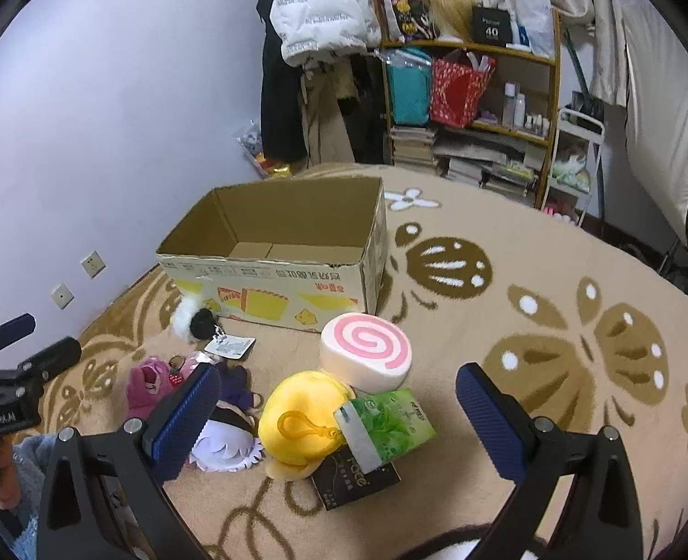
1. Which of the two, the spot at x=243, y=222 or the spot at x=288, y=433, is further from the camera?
Looks like the spot at x=243, y=222.
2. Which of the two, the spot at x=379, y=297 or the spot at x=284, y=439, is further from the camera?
Looks like the spot at x=379, y=297.
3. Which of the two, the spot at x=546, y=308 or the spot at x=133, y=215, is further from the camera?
Looks like the spot at x=133, y=215.
